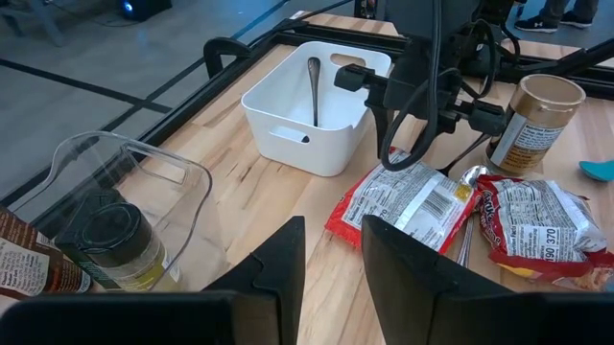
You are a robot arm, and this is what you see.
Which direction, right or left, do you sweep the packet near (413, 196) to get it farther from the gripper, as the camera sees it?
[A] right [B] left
A
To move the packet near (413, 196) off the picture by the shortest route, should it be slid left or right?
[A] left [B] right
B
